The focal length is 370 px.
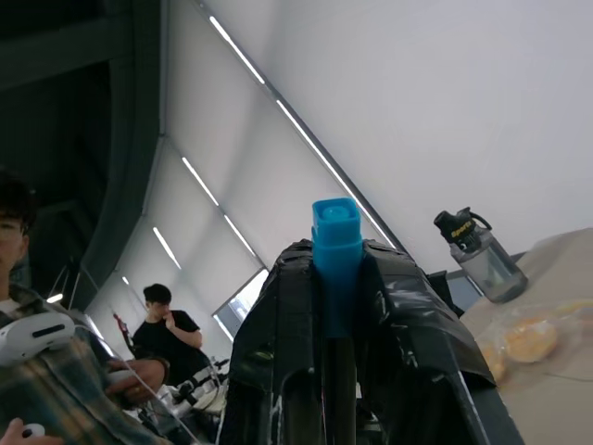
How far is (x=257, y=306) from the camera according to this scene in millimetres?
71

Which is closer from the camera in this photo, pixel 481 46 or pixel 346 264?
pixel 346 264

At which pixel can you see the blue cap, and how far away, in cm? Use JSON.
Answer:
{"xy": [335, 228], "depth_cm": 7.7}

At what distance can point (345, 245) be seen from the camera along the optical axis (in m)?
0.078

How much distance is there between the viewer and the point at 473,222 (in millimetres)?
659

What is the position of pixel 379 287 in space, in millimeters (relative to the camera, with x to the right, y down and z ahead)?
(17, 13, 71)

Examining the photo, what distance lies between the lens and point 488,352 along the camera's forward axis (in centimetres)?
46.0

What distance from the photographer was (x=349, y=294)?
0.082 meters

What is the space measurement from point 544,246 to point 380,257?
0.843 m

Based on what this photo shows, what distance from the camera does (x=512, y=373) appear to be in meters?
0.461

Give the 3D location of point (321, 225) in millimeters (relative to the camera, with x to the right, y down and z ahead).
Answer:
(6, 1, 78)

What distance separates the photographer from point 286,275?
7.8 cm

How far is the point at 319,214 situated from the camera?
0.081 meters

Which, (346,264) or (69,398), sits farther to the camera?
(69,398)

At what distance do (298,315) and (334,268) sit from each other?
18 millimetres

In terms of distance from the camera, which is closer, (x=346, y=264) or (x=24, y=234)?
(x=346, y=264)

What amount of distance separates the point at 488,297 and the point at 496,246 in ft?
0.324

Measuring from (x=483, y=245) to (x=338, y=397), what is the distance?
2.133 ft
